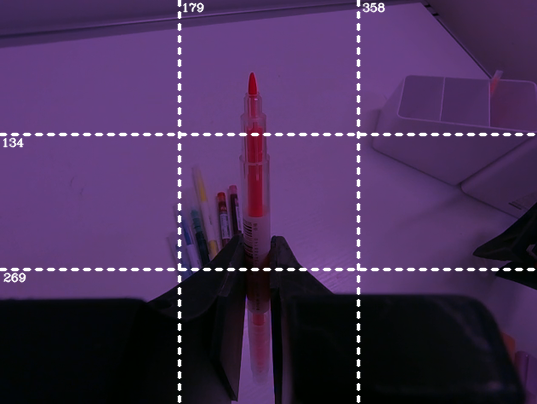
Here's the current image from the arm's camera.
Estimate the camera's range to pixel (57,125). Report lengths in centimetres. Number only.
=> 38.6
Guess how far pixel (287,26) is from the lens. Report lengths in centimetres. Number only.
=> 57.1
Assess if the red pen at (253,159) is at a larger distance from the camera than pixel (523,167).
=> No.
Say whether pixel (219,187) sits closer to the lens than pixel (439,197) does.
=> Yes.
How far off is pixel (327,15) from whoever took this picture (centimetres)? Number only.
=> 61.4
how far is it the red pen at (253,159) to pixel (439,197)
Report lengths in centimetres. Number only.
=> 43.9
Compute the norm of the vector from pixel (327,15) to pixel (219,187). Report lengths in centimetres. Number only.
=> 42.6
